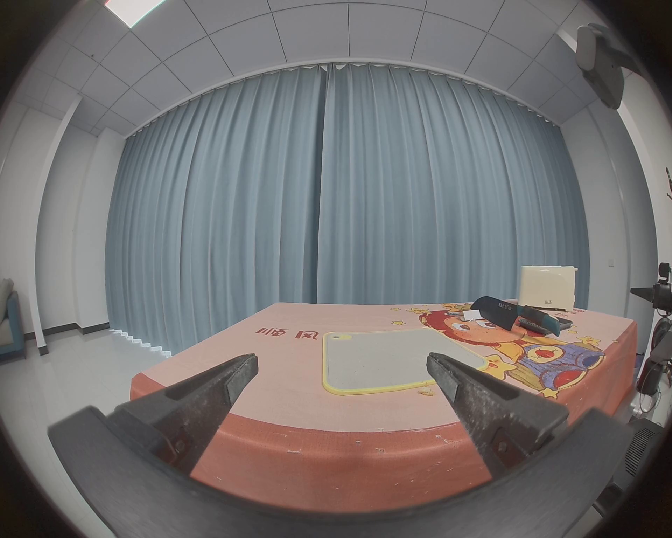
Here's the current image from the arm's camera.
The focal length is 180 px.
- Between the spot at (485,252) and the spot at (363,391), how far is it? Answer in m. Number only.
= 1.465
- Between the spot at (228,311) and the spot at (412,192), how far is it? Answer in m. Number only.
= 1.606
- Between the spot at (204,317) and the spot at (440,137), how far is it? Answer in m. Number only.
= 2.417
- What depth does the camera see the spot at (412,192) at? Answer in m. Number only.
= 1.153
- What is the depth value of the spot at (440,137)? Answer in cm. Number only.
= 113.8
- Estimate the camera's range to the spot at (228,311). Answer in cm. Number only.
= 125.2
